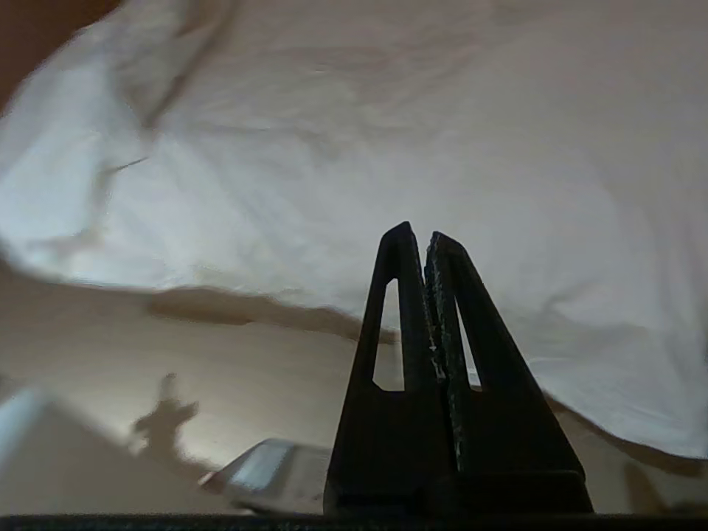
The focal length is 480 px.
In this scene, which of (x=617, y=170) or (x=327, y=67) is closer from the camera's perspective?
(x=617, y=170)

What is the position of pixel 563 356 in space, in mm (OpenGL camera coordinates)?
(258, -112, -567)

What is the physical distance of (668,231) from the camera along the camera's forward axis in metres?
0.470

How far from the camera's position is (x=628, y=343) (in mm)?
485

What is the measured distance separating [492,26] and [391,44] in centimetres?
22.2

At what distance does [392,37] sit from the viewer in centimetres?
95.8

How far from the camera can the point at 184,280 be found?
97.8cm

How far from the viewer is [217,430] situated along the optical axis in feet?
3.871

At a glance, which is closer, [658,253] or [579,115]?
[658,253]

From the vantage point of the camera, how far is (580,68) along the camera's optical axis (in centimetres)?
59.7

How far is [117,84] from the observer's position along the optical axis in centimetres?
84.3

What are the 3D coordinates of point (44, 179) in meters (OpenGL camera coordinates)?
(-0.544, 0.152, -0.875)

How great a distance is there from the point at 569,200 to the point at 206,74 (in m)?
0.795

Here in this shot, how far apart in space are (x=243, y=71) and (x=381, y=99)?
35.7 cm

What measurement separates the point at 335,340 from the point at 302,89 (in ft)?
2.092

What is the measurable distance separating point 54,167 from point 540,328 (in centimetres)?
84.3

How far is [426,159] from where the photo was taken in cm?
66.4

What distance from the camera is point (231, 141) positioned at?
32.39 inches

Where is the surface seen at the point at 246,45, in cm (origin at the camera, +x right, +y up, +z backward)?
(-23.9, 49.3, -108.3)

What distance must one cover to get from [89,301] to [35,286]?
27.7 cm

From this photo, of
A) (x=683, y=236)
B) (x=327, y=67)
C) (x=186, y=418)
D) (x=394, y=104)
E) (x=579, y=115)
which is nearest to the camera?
(x=683, y=236)

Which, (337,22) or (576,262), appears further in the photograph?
(337,22)

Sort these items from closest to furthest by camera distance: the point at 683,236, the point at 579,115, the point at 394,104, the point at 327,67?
the point at 683,236
the point at 579,115
the point at 394,104
the point at 327,67
